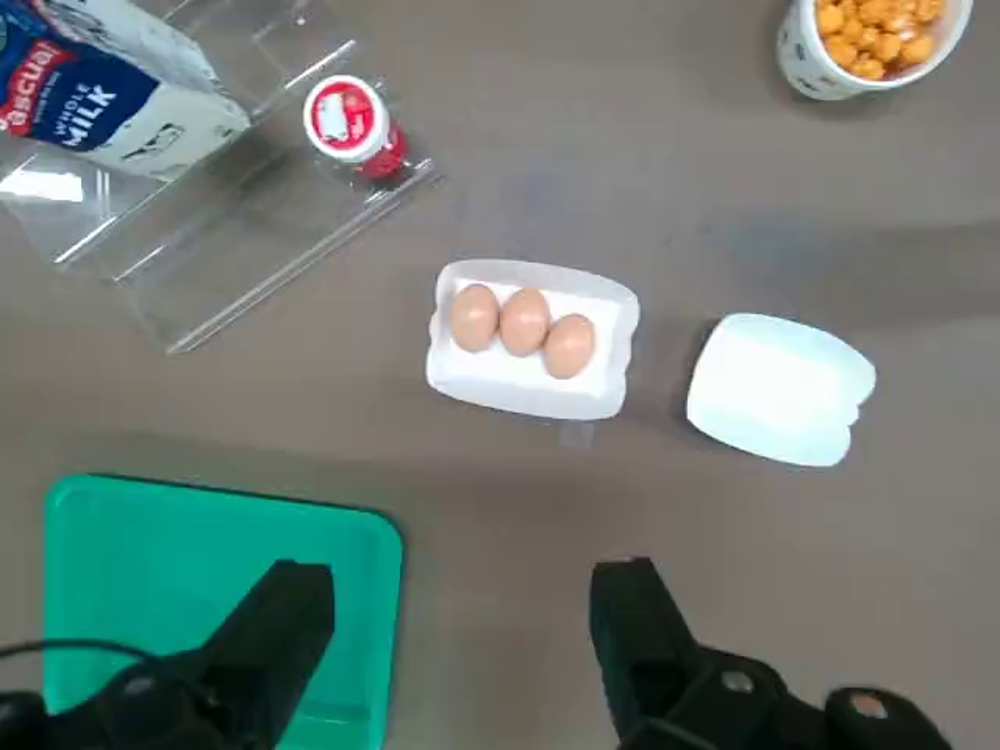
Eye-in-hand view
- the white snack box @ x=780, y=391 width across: 0.150 meters.
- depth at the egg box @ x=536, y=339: 0.516 meters.
